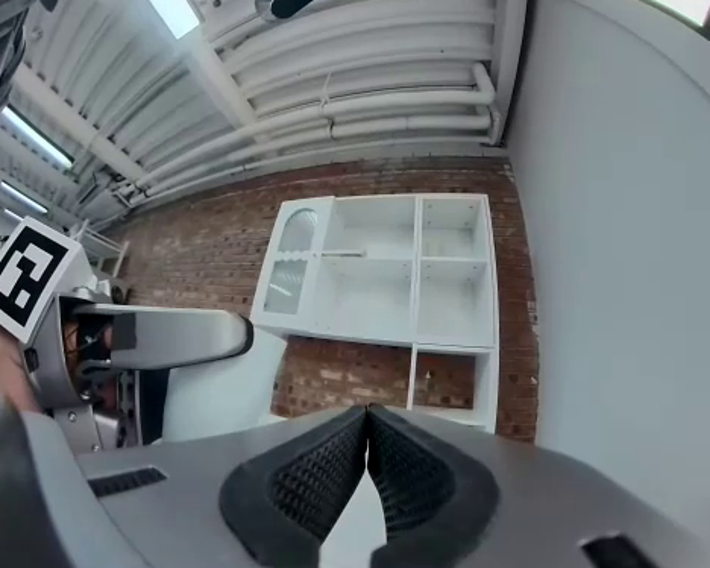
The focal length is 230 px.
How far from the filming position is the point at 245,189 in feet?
6.038

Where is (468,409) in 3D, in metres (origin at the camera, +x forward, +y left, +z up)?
(0.876, -0.499, -0.563)

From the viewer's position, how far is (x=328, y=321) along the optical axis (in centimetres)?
105.5

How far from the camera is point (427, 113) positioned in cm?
117.3

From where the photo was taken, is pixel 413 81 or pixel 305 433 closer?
pixel 305 433

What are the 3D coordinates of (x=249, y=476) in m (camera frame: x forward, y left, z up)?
(0.048, 0.029, -0.051)

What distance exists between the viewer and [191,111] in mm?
1538

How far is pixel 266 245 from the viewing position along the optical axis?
1.521m

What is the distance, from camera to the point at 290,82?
52.79 inches

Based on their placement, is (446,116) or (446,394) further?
(446,116)

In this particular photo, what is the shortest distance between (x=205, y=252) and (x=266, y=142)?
988 mm

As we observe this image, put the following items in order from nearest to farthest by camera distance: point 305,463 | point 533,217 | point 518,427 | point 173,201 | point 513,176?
1. point 305,463
2. point 518,427
3. point 533,217
4. point 513,176
5. point 173,201

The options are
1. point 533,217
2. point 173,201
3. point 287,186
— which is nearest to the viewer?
point 533,217

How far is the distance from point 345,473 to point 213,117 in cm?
251.9

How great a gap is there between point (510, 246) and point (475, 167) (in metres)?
0.618

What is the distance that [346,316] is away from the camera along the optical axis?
111.4 centimetres

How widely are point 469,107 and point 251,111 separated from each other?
1.635 meters

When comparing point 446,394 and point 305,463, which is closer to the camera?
point 305,463

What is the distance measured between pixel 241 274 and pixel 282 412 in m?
0.929

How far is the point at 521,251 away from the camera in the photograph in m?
1.048

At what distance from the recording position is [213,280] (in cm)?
156.9

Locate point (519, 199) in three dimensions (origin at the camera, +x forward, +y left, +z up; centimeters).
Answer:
(114.9, -99.1, 51.9)

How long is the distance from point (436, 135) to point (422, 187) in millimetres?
358
